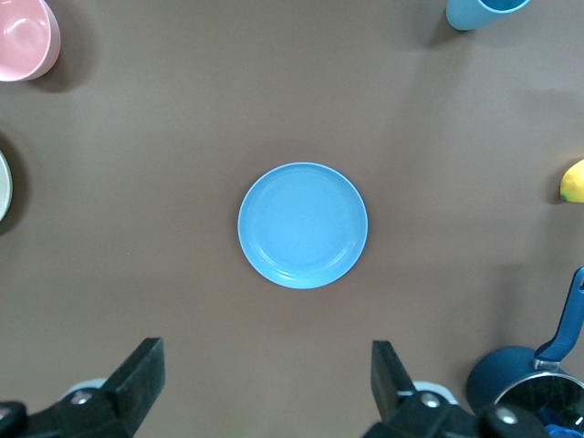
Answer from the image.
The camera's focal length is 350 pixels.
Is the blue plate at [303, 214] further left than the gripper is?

no

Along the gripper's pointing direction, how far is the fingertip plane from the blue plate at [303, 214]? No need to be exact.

about 39 cm

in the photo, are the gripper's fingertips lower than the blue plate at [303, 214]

yes

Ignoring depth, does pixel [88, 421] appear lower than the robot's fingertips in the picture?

yes

